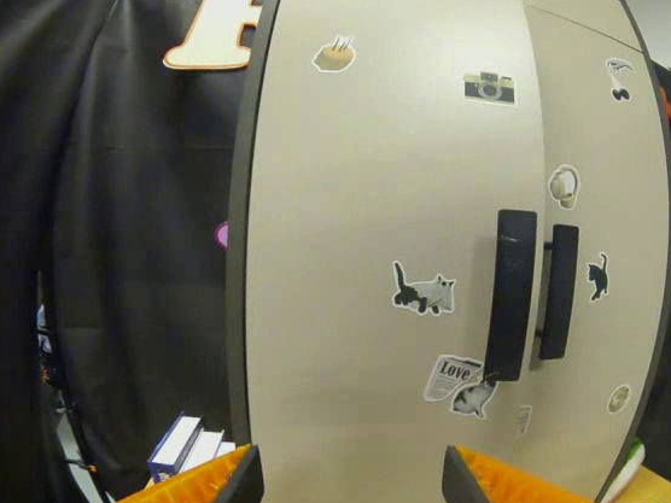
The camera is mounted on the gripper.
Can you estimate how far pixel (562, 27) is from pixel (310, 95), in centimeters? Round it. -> 33 centimeters
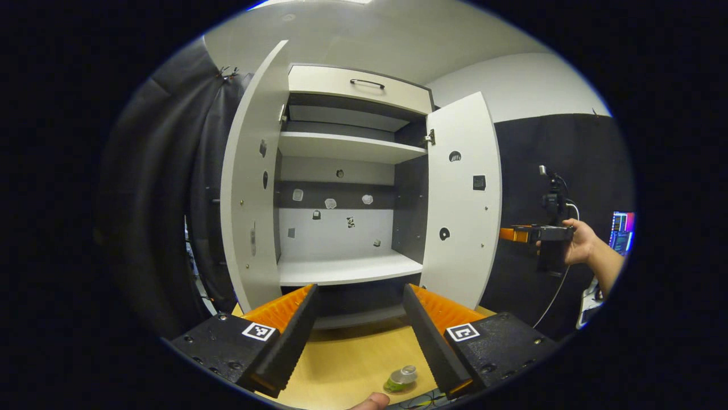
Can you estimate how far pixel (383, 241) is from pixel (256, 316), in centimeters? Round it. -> 74 centimeters
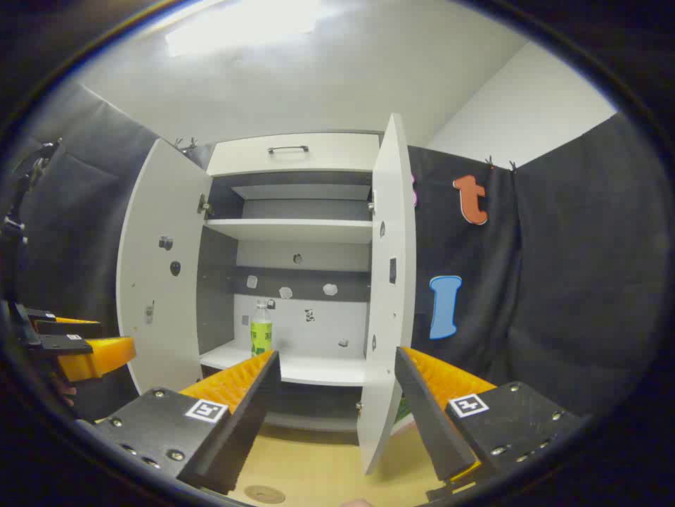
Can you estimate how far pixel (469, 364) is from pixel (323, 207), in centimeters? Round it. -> 98 centimeters
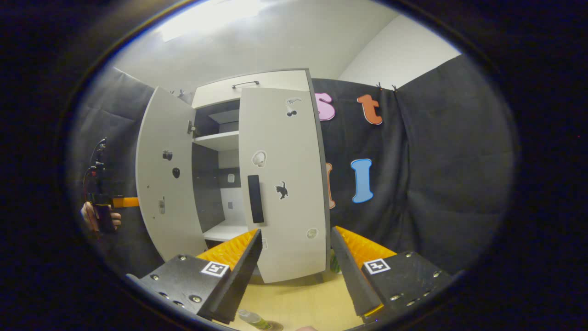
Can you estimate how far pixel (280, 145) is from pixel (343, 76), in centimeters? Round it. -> 221 centimeters
